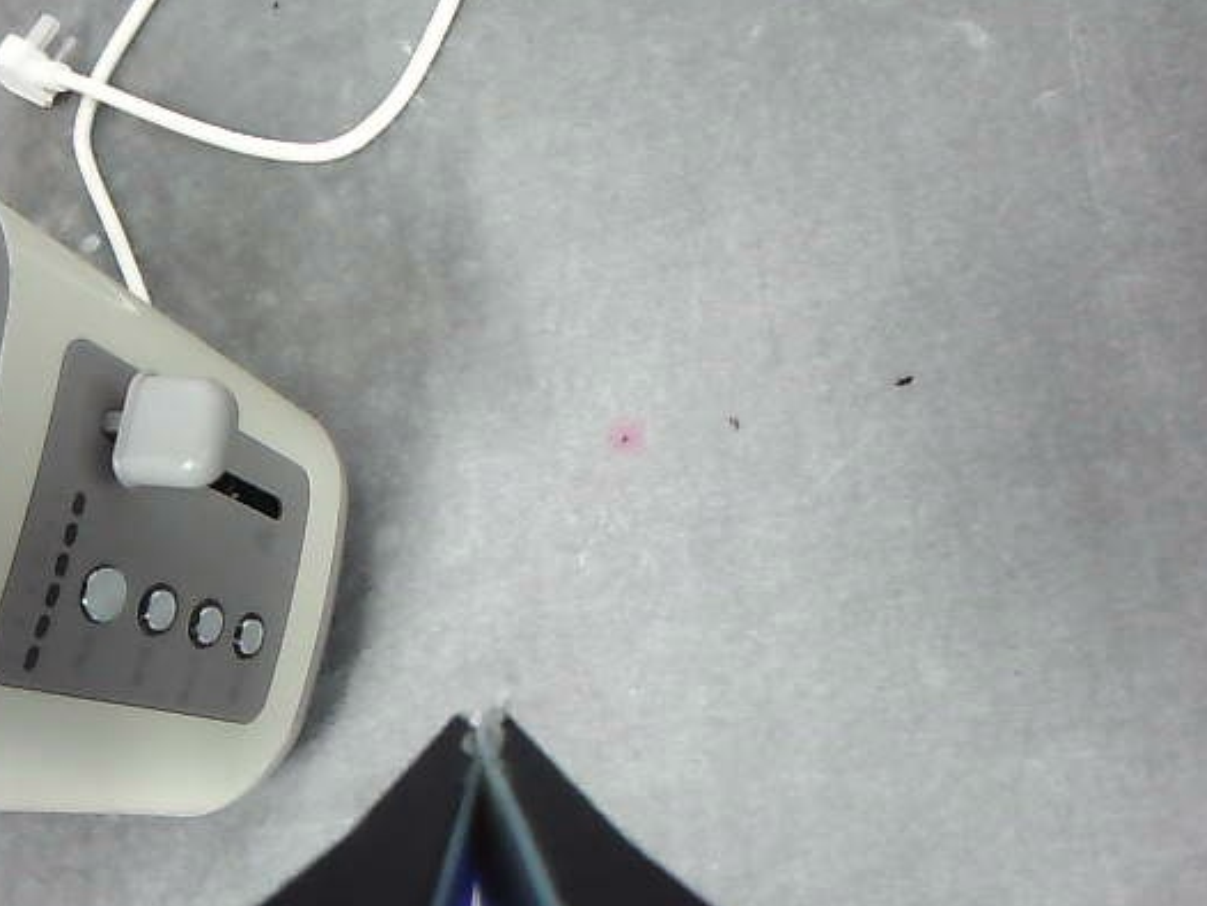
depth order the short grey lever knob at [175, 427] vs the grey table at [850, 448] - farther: The grey table.
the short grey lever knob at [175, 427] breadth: 28 millimetres.
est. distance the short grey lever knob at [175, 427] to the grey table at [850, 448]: 203 millimetres.
